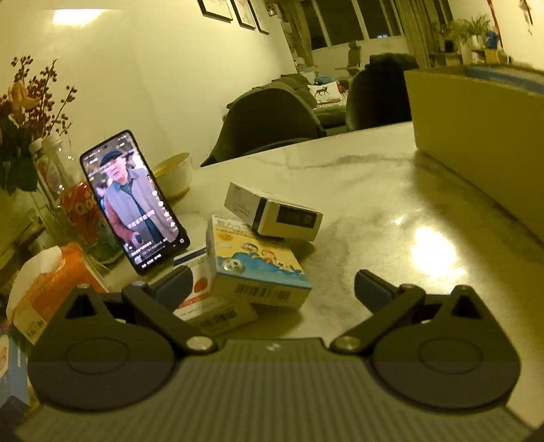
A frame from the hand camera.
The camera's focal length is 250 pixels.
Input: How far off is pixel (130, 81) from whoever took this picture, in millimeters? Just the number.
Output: 668
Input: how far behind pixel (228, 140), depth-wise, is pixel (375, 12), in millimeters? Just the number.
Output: 2227
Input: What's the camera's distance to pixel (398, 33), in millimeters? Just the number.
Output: 3446
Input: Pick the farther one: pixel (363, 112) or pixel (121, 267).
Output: pixel (363, 112)
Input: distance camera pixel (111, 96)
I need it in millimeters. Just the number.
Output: 593
